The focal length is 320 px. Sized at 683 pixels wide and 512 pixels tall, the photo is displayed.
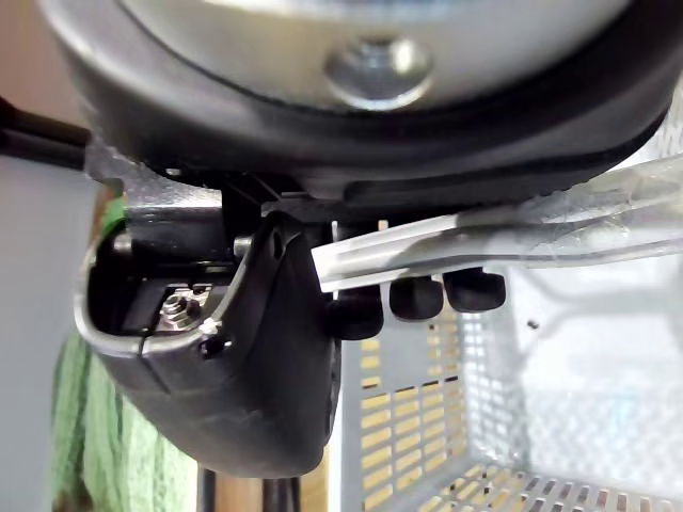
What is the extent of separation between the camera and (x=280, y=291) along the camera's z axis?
0.219ft

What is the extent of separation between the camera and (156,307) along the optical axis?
0.193 ft

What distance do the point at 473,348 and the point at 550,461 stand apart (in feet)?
0.402

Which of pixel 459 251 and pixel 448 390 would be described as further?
pixel 448 390

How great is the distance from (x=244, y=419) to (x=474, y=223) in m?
0.069

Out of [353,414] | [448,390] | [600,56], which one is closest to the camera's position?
[600,56]

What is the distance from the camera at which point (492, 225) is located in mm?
80

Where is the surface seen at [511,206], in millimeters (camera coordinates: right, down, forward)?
(39, -13, 77)

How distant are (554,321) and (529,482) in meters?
0.138

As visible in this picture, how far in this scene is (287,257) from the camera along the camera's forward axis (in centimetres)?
6.9

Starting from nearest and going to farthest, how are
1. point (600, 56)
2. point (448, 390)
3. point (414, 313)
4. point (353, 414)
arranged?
1. point (600, 56)
2. point (414, 313)
3. point (353, 414)
4. point (448, 390)

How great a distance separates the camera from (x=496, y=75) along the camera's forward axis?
0.145 feet

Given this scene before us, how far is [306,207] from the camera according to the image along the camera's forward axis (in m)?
0.077

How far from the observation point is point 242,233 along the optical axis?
0.210 ft

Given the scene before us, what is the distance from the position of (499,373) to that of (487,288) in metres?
0.249

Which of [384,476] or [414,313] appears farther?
[384,476]

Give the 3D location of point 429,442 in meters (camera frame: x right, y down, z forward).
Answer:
(0.074, 0.165, 0.295)

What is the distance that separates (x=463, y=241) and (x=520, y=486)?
0.942ft

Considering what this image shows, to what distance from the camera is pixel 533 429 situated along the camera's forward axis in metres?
0.294

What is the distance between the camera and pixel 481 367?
0.367m

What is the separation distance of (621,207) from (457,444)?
1.001ft

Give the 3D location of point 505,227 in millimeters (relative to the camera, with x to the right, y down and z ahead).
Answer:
(38, -8, 78)

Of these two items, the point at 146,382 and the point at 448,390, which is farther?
the point at 448,390
